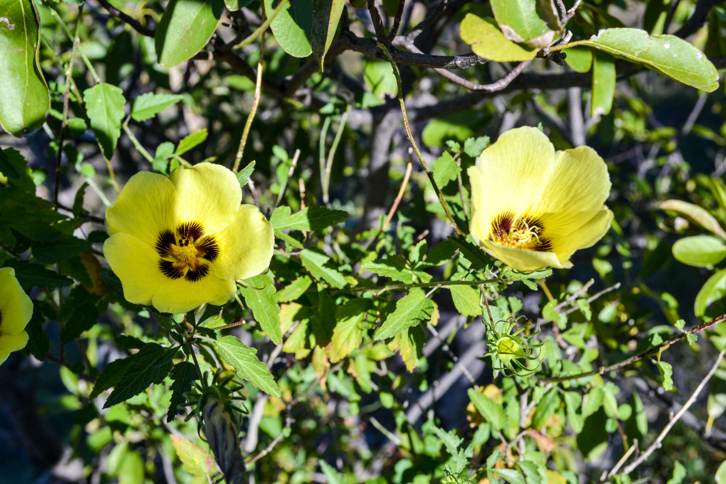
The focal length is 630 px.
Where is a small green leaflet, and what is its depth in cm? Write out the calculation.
Position in the image: (306, 218)
Endpoints: (270, 220), (347, 215)
Size in the image = sqrt((347 - 270)^2 + (220 - 215)^2) = 77 px
True size ≈ 3.2 cm
Distance from the camera = focal length * true size / size in the image = 630 * 3.2 / 77 = 26.2 cm
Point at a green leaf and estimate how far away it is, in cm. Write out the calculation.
Position in the image: (658, 54)
Endpoints: (571, 43), (718, 74)
Size in the image = sqrt((718 - 571)^2 + (74 - 43)^2) = 150 px
True size ≈ 5.6 cm
Distance from the camera = focal length * true size / size in the image = 630 * 5.6 / 150 = 23.5 cm
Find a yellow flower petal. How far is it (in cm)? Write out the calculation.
Position in the image: (515, 171)
Endpoints: (484, 225), (538, 129)
Size in the image = sqrt((538 - 484)^2 + (225 - 129)^2) = 110 px
True size ≈ 4.4 cm
Distance from the camera = focal length * true size / size in the image = 630 * 4.4 / 110 = 25.2 cm
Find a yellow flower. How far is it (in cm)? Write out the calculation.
Position in the image: (184, 237)
Endpoints: (103, 246), (271, 230)
Size in the image = sqrt((271 - 103)^2 + (246 - 230)^2) = 169 px
True size ≈ 6.4 cm
Distance from the camera = focal length * true size / size in the image = 630 * 6.4 / 169 = 23.9 cm
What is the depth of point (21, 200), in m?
0.27
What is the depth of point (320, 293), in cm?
28.5
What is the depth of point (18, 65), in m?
0.24
